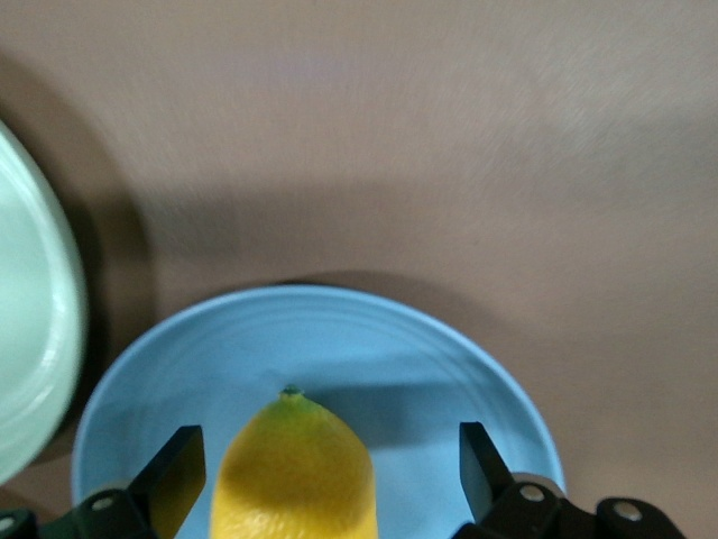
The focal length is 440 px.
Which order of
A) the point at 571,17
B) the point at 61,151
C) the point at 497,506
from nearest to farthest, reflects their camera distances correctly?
the point at 497,506
the point at 571,17
the point at 61,151

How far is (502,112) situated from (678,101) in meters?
0.06

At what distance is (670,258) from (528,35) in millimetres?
100

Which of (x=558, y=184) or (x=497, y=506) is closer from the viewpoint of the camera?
(x=497, y=506)

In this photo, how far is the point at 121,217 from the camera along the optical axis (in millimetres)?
174

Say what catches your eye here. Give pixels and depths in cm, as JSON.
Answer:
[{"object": "yellow lemon", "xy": [297, 471], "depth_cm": 13.7}, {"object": "blue plate", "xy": [449, 371], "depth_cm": 16.6}]

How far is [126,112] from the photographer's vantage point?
0.17 m

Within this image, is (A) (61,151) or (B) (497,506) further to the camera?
(A) (61,151)

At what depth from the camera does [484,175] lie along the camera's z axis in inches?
6.39

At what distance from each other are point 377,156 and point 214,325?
89mm

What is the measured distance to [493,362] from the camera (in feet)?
0.50

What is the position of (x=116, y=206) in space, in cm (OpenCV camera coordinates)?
(-9.8, -2.6, 17.3)

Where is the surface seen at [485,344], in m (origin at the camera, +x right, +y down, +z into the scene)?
(0.051, 0.030, 0.178)

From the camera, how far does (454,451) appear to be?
0.18 m

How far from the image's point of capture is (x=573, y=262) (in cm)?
16.8

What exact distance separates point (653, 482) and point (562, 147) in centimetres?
15.3

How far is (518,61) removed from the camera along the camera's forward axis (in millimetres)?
152

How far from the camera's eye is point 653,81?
0.15m
